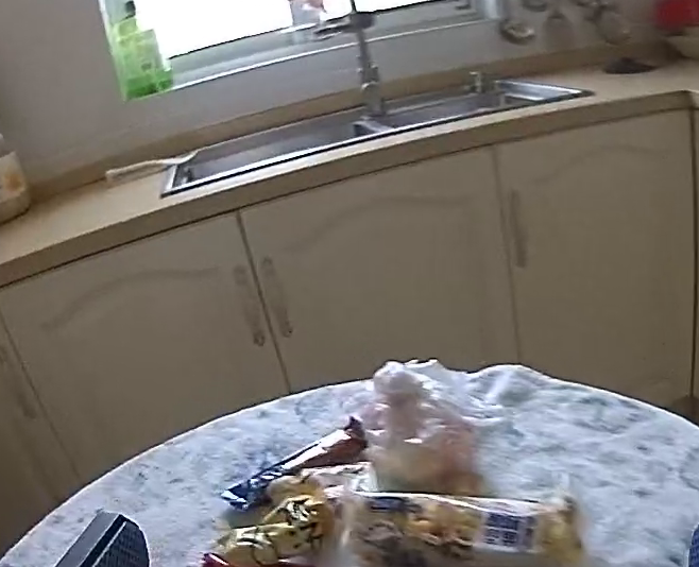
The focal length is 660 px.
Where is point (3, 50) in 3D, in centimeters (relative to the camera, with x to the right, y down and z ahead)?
(-76.5, -51.6, 123.4)

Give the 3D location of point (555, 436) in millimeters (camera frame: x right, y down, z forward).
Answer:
(133, 99, 403)

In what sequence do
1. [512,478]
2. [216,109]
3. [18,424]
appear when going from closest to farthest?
[512,478], [18,424], [216,109]

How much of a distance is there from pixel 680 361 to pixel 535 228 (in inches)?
18.96

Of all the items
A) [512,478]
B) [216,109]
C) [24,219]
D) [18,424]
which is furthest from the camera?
[216,109]

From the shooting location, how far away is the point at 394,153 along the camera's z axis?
97.1cm

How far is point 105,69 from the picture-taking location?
131.1 centimetres

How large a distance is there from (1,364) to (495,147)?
86.3cm

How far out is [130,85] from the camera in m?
1.346

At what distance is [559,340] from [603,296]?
0.116 meters

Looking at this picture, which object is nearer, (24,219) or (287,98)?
(24,219)

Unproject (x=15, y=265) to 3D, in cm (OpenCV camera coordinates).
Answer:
(-51.1, -3.3, 91.0)

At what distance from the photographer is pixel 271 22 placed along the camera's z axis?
4.835 ft

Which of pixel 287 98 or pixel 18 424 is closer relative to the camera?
pixel 18 424

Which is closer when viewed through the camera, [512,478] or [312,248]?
[512,478]

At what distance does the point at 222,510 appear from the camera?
0.415 m

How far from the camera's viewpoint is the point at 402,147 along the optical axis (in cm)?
97.1

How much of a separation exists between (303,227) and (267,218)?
0.057 meters

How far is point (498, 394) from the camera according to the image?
1.502 ft

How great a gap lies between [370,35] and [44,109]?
75.0 cm

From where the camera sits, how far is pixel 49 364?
0.972 metres

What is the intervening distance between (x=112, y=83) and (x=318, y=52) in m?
0.458

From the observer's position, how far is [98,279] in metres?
0.946
